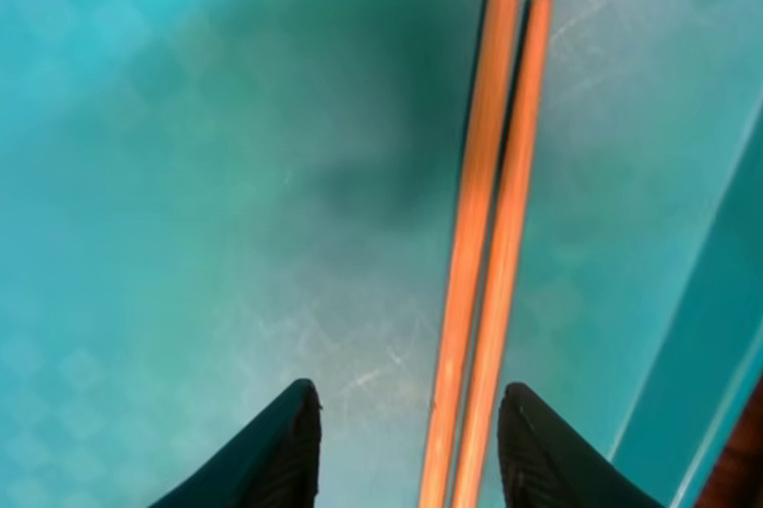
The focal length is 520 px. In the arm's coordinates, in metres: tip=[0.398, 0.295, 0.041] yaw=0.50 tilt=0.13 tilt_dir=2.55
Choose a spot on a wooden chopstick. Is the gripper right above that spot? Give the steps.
Wooden chopstick: pixel (512, 200)
Where the gripper would land: (417, 305)
Error right in the picture ≈ 0.022 m
Error up in the picture ≈ 0.030 m
Picture right, in the arm's axes = (cos(yaw), sin(yaw)) = (cos(0.50), sin(0.50)) = (0.878, 0.479)
Picture up, in the arm's axes = (-sin(yaw), cos(yaw)) = (-0.479, 0.878)
Move = error right * picture right + error up * picture up = 0.022 * (0.878, 0.479) + 0.030 * (-0.479, 0.878) = (0.005, 0.037) m
Target = tip + move = (0.398, 0.295) + (0.005, 0.037) = (0.403, 0.332) m
Distance to move = sqrt(0.005^2 + 0.037^2) = 0.037 m
Lined up (within 0.02 m)? 0.037 >= 0.02, so no
